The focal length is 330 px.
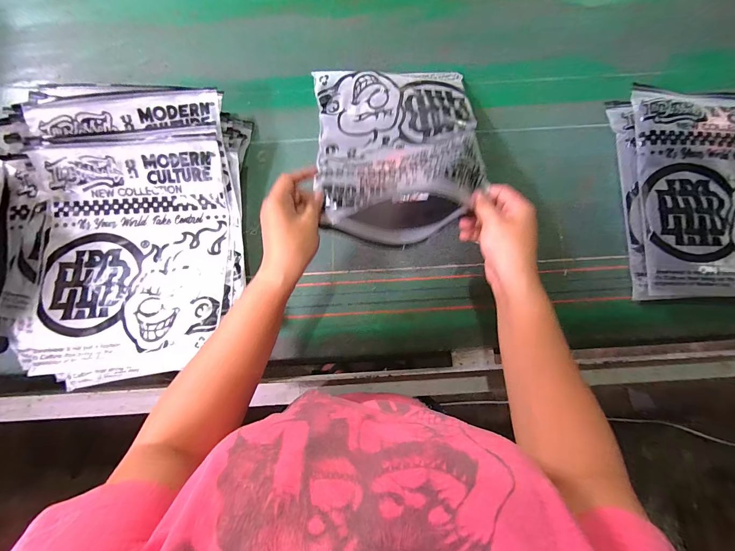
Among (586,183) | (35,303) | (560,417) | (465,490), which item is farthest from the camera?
(586,183)

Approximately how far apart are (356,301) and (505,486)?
0.306m

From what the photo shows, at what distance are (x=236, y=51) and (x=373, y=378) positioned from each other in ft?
1.882

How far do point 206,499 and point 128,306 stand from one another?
0.338m

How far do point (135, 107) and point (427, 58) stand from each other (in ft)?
1.509

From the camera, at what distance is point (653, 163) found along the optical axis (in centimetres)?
47.1

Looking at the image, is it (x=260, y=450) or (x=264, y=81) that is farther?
(x=264, y=81)

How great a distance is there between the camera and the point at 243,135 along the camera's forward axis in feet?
1.684

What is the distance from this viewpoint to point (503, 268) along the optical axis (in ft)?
1.114

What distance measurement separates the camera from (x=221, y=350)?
0.324 meters

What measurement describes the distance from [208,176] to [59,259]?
0.236 m

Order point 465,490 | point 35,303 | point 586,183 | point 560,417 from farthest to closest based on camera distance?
point 586,183 → point 35,303 → point 560,417 → point 465,490

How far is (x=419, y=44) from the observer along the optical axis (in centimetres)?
55.8

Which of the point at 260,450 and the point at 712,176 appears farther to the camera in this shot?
the point at 712,176

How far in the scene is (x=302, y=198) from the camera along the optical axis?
39.6cm

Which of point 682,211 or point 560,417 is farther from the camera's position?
point 682,211

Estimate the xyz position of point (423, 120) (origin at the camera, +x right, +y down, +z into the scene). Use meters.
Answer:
(0.081, -0.225, 0.471)

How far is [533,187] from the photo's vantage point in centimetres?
50.8

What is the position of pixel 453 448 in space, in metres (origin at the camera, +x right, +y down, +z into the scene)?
(0.063, 0.127, 0.239)

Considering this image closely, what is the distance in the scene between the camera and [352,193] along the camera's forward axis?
399 mm

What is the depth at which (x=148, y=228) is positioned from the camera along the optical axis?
0.471m

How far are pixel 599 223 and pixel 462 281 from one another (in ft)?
0.740

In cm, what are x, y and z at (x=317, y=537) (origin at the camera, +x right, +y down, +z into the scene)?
(-2.8, 14.9, 18.5)
